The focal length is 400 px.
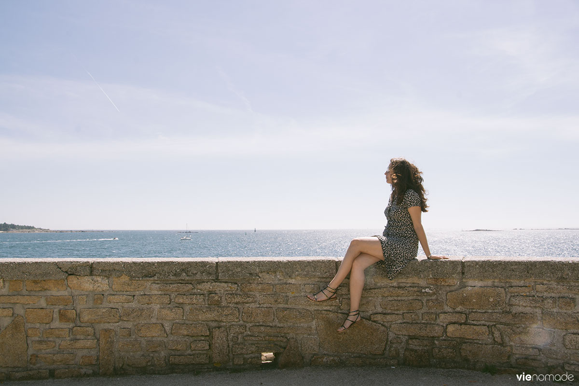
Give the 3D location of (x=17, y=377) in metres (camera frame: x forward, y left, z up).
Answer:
(3.66, 2.50, -1.70)

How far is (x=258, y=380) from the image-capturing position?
3.46 meters

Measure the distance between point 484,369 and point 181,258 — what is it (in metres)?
2.96

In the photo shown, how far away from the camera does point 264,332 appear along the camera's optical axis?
3.74 metres

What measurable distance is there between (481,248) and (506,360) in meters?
77.8

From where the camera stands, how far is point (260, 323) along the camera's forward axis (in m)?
3.74

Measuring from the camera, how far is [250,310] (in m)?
3.75

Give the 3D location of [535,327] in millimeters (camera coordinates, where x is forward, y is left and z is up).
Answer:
(3475, -2151, -1174)

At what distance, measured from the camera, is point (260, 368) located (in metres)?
3.71

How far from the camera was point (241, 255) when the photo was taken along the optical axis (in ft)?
158

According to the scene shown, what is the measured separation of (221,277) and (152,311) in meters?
0.72

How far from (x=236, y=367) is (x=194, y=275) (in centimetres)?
94

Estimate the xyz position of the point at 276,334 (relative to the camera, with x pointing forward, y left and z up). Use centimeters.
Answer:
(373, 12, -132)

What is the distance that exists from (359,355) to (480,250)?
72.4 metres

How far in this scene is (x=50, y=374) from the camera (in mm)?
3691

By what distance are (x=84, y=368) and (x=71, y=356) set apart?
16 cm

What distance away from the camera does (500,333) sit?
354 centimetres

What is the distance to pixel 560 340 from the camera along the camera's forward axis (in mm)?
3438
